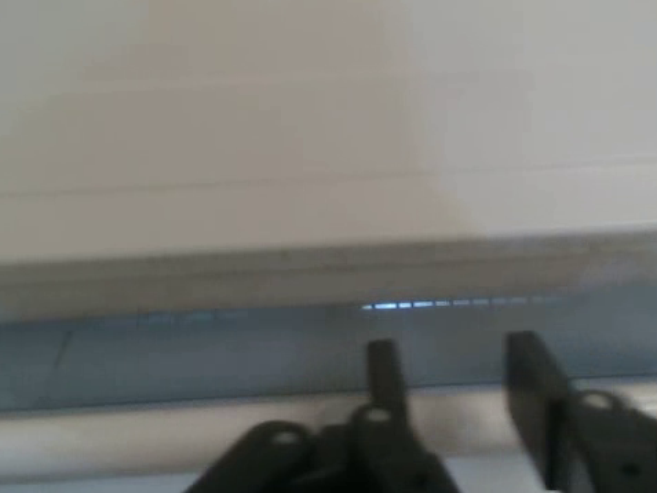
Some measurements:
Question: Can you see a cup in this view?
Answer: No, there is no cup in view.

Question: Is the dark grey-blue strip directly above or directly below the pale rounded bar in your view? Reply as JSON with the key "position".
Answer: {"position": "above"}

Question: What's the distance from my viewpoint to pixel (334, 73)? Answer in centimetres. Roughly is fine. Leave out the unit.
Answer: 25

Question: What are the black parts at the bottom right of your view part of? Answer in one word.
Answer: gripper

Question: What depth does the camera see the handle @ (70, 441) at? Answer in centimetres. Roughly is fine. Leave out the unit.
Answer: 22

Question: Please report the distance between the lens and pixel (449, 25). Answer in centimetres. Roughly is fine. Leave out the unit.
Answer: 25

